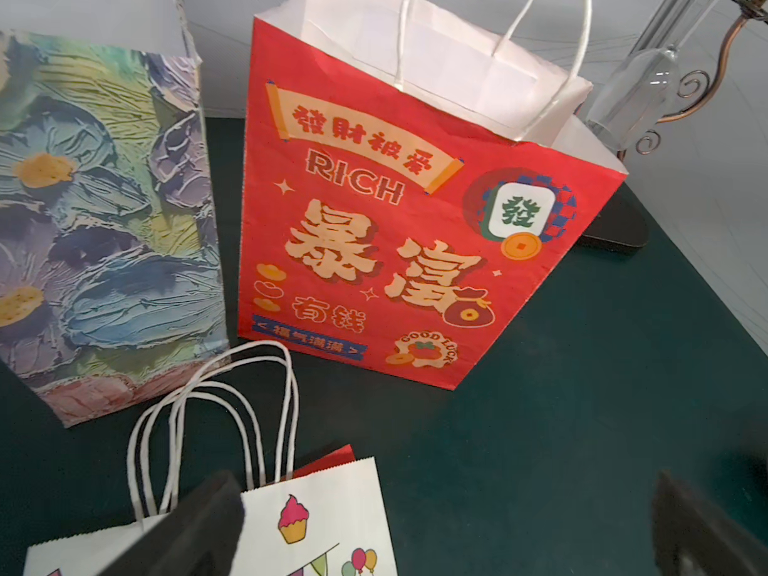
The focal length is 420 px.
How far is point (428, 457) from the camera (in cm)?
36.9
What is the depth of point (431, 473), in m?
0.362
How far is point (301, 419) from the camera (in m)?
0.350
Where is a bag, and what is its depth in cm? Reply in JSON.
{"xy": [411, 220], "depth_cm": 26.6}
